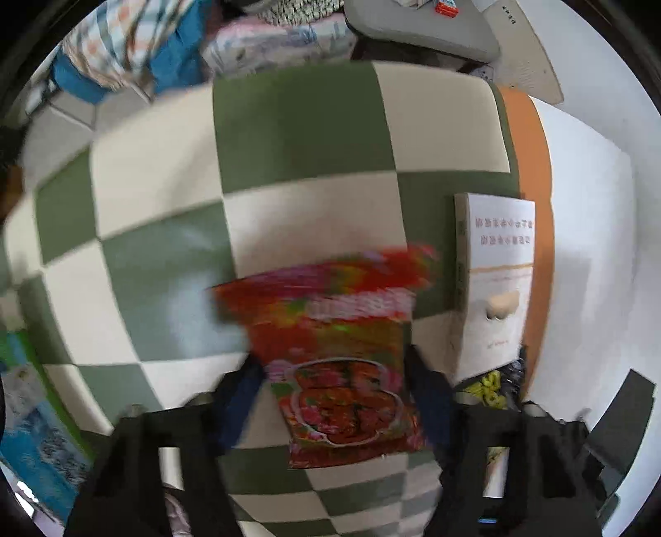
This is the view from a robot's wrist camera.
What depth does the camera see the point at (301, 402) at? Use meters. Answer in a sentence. Along the camera's viewing axis, the point at (301, 402) is 0.105 meters out.
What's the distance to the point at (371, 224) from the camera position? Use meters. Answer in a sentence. By my estimate, the point at (371, 224) is 0.101 meters from the camera.
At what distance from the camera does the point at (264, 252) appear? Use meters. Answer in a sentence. The picture puts the point at (264, 252) at a depth of 0.098 meters.
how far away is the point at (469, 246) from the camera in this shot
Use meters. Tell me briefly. The point at (469, 246) sits 0.102 meters from the camera.
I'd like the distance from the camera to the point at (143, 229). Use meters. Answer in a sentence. The camera is separated from the point at (143, 229) by 0.087 meters.
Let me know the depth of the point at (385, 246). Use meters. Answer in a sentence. Looking through the camera, the point at (385, 246) is about 0.104 meters away.
